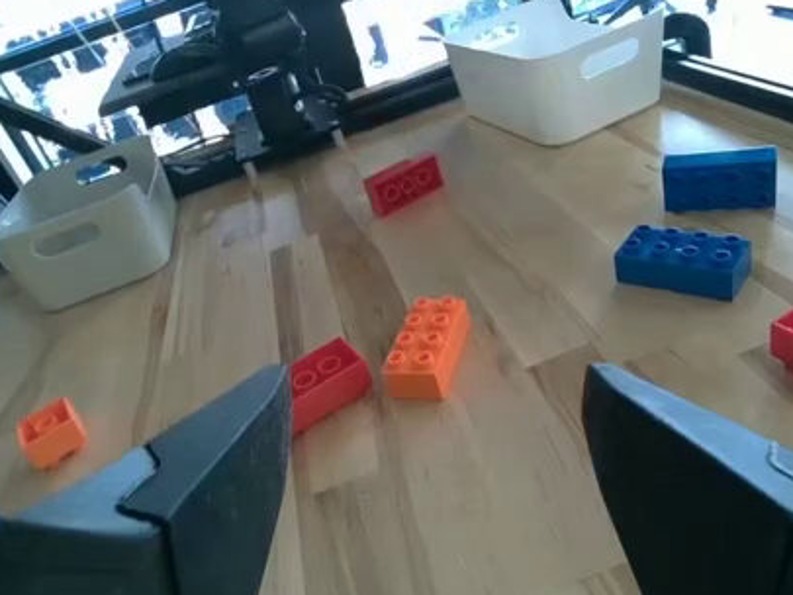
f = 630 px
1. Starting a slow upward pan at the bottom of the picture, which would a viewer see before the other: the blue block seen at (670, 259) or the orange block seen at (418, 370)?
The orange block.
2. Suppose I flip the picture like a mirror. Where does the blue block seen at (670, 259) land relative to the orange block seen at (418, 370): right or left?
Left.
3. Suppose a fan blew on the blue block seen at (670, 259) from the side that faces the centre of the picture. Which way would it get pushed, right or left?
Right.
